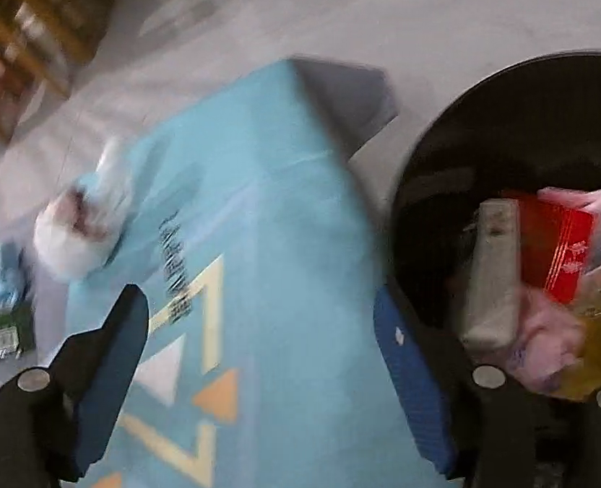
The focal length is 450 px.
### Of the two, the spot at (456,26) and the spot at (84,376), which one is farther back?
spot at (456,26)

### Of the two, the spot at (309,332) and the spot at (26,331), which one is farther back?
spot at (26,331)

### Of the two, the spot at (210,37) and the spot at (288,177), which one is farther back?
spot at (210,37)

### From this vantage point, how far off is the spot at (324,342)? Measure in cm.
24

